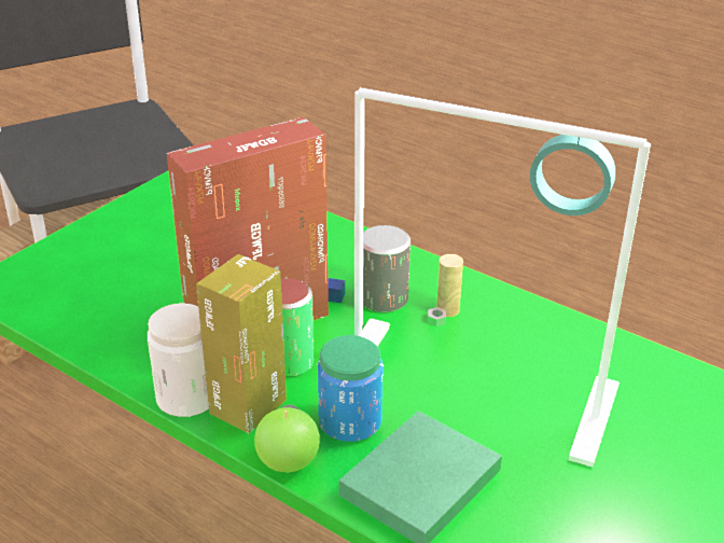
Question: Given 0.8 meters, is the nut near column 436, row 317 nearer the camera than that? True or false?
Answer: false

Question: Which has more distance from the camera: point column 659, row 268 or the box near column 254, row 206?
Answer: point column 659, row 268

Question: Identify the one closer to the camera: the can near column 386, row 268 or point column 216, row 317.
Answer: point column 216, row 317

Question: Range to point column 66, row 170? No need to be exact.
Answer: 2.4 meters

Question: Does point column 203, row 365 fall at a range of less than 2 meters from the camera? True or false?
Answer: true

